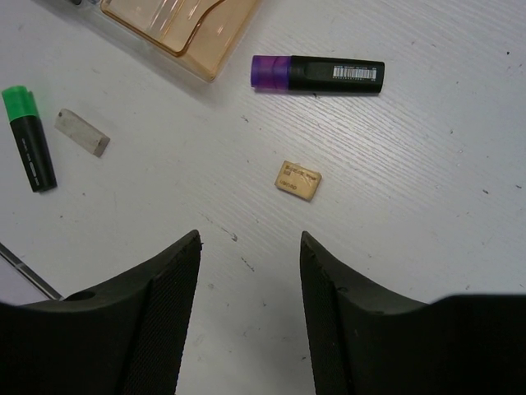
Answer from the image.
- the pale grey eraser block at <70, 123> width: 0.8 inches
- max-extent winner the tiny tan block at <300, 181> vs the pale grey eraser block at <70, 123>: the pale grey eraser block
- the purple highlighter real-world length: 4.1 inches
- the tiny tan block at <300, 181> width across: 0.9 inches
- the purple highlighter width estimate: 1.0 inches
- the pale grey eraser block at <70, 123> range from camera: 12.0 inches
